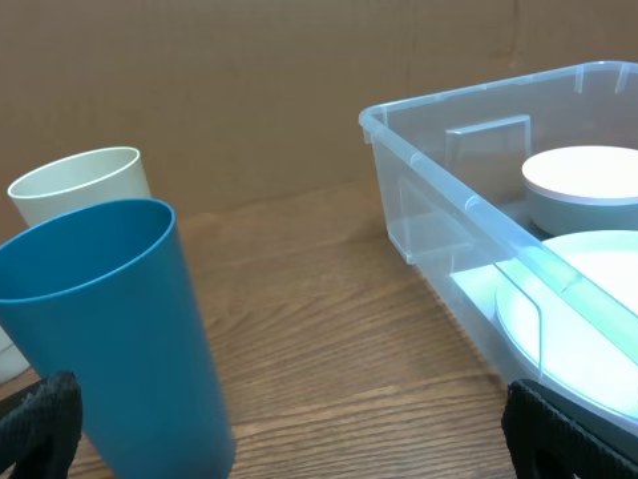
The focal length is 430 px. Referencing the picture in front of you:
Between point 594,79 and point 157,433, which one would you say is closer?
point 157,433

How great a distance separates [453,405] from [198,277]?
290mm

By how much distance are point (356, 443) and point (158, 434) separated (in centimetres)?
12.3

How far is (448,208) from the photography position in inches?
10.78

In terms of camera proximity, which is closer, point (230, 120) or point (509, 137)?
point (509, 137)

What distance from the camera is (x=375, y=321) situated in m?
0.365

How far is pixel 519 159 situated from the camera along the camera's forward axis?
48.2 cm

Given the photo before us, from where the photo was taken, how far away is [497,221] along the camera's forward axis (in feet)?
0.734

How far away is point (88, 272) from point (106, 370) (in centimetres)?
7.9

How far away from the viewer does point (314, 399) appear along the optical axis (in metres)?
0.301

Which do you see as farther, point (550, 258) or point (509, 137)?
point (509, 137)

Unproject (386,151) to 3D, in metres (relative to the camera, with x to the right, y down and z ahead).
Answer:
(0.055, -0.074, 0.364)

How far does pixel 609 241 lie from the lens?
34.9cm

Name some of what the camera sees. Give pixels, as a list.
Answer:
- container [428,198]

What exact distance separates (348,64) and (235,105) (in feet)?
0.505

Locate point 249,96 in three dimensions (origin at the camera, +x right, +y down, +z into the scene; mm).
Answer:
(-90, -183, 550)

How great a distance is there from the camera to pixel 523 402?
0.297ft

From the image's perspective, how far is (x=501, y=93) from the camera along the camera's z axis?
447 millimetres
